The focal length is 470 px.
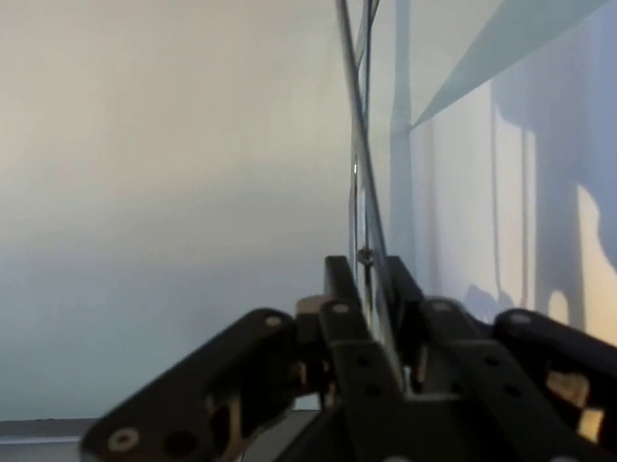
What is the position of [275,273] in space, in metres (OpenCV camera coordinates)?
(-0.032, 0.040, 0.446)

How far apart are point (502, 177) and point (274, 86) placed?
25.1cm

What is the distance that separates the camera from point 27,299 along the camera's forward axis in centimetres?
45.1

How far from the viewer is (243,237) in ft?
1.451

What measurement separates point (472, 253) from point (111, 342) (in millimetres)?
349

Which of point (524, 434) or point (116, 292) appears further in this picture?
point (116, 292)

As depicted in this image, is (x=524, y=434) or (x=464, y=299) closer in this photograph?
(x=524, y=434)

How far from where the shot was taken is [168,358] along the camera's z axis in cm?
45.5

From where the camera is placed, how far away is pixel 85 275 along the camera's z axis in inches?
17.66

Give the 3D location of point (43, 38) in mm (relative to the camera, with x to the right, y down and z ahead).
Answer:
(-247, -180, 423)

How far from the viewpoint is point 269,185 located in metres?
0.436

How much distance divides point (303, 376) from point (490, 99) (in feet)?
0.610

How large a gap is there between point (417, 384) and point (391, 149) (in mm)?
324

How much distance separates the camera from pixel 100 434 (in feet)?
0.262

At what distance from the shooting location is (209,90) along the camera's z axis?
427mm

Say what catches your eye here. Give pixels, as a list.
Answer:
- slim steel handle (367, 167)

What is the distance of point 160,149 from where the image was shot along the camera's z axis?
0.434m

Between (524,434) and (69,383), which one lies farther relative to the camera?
(69,383)
